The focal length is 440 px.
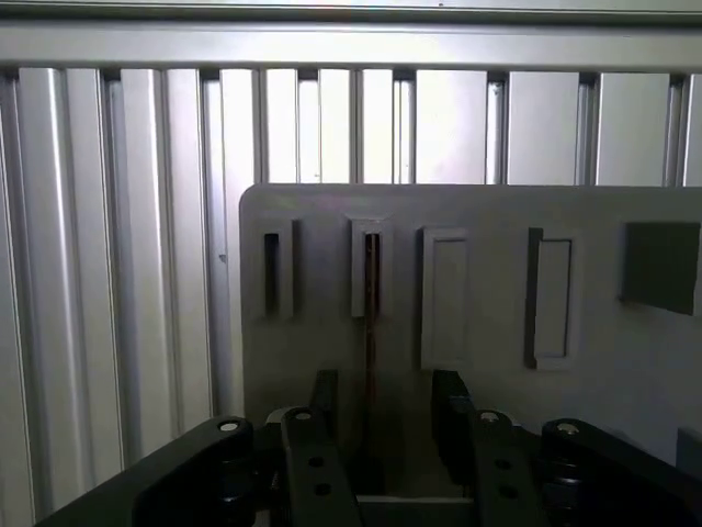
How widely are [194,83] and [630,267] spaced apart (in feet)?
0.633

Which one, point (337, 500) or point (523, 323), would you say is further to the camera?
point (523, 323)

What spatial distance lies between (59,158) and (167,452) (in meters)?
0.142

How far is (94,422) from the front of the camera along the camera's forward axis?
0.187 m

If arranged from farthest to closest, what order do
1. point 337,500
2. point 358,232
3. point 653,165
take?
point 653,165, point 358,232, point 337,500

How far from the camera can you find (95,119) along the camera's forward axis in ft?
0.570

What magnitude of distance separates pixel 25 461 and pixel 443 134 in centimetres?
22.8

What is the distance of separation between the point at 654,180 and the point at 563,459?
0.141 m

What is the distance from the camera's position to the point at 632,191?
0.585 feet

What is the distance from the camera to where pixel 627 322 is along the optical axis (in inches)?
7.20

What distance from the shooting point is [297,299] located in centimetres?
17.4

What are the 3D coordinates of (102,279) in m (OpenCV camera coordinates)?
(-0.105, 0.005, 0.181)

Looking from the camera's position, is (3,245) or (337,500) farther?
(3,245)

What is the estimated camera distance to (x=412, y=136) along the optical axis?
179 mm

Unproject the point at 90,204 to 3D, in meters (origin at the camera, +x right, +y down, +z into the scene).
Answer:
(-0.108, -0.026, 0.177)

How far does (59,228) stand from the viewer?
0.178 m

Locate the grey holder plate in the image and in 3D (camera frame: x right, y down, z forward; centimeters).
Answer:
[614, 374], at (11.3, 4.6, 18.5)

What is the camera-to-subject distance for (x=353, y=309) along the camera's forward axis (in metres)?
0.170
